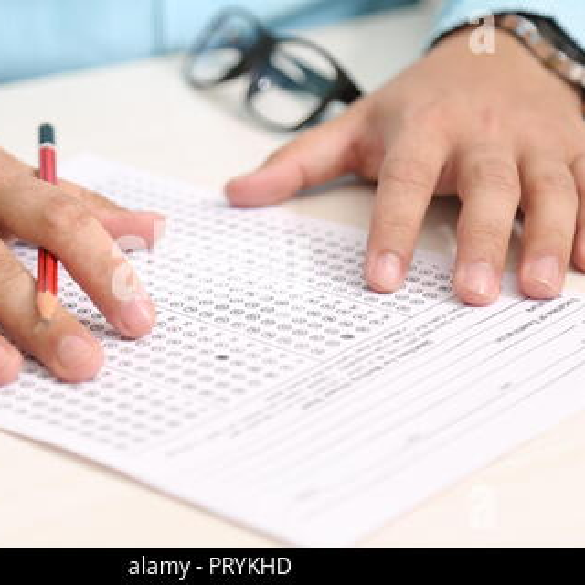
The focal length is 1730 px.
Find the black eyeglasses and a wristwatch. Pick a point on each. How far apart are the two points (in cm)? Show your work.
Black eyeglasses: pixel (269, 70), depth ≈ 89.9 cm
Wristwatch: pixel (563, 59), depth ≈ 83.1 cm
Difference in the image plane ≈ 14.0 cm
Depth difference = 89.9 - 83.1 = 6.8 cm
Distance = √(difference in the image plane² + depth difference²) = √(14.0² + 6.8²) = 15.6 cm
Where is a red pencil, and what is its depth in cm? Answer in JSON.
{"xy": [42, 255], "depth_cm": 65.7}
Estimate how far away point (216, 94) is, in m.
0.897
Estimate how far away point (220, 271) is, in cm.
69.6
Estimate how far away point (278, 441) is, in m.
0.580
